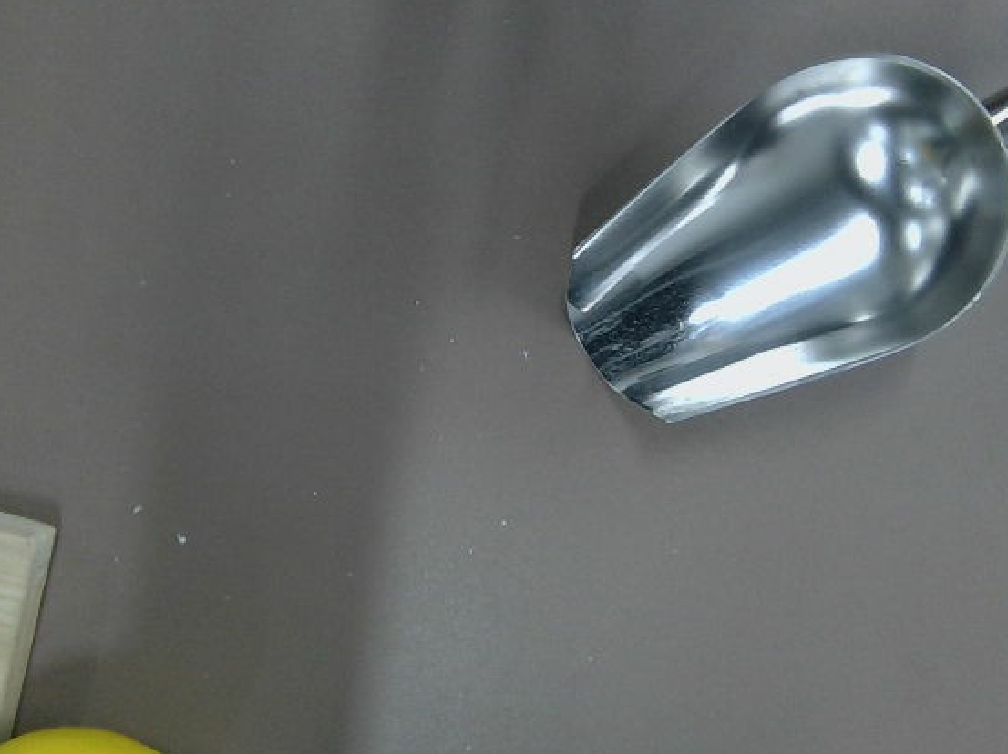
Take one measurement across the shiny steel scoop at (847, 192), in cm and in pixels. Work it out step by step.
Actual span ≈ 9.8 cm
Endpoints: (806, 69), (900, 349)
Span in the image = √((900 − 806)² + (349 − 69)²) = 295 px
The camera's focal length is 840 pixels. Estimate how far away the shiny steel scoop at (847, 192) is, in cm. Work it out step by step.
Depth = focal length × actual span / span in the image = 840 × 9.8 / 295 = 27.9 cm
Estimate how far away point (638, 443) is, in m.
0.312
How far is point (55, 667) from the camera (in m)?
0.311
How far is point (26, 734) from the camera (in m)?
0.311
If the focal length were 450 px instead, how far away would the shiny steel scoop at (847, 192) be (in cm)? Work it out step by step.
Depth = focal length × actual span / span in the image = 450 × 9.8 / 295 = 14.9 cm
